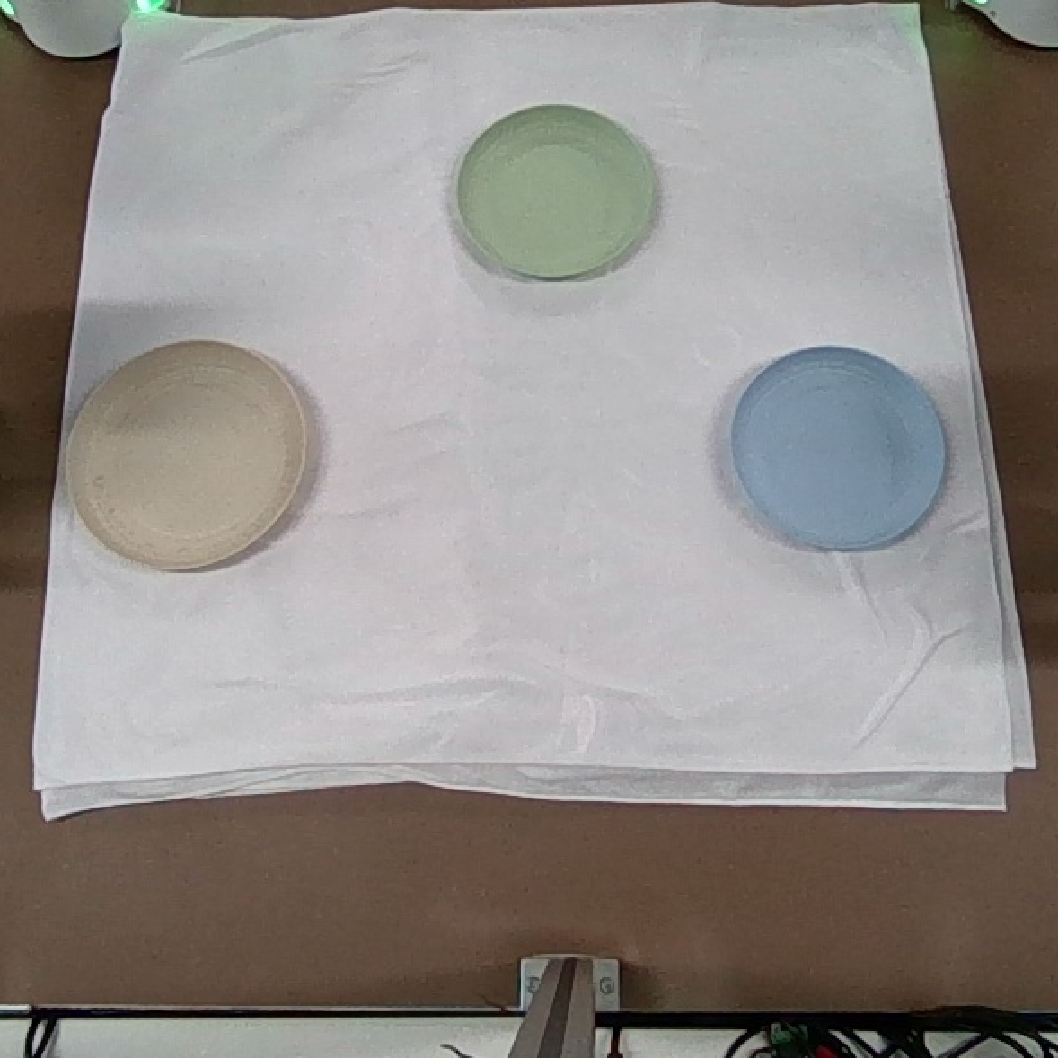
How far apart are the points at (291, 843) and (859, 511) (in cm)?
58.1
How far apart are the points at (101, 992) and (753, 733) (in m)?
0.578
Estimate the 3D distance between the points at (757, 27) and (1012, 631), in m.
0.678
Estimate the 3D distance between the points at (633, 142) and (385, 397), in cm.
37.0
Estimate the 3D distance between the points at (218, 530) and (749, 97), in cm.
69.8
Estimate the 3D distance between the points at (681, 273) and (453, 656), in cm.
43.6
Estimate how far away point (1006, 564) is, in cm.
107.3
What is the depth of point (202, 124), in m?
1.246
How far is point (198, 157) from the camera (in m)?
1.232
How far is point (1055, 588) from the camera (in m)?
1.075
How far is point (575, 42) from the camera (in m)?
1.271
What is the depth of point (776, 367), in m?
1.137
